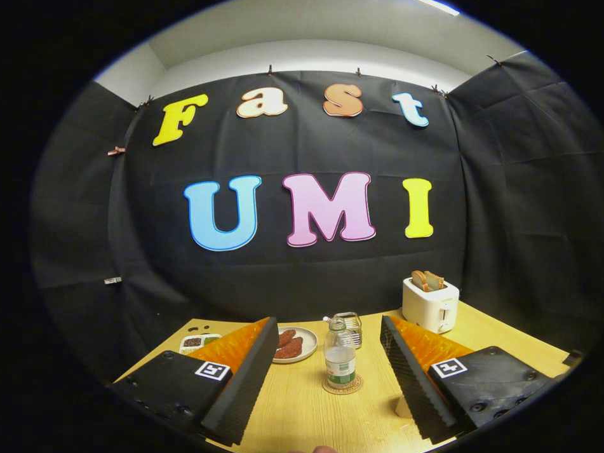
I need the actual distance from the spot at (246, 176) to the spot at (349, 99), not the on-screen one. Report lengths in centimeters.

65.2 centimeters

is the spot at (278, 85) closer than 170 centimeters to the camera
Write 1 for yes and 0 for no.

1

Find out if the spot at (349, 99) is farther than 120 centimeters from the camera
Write 1 for yes and 0 for no.

0

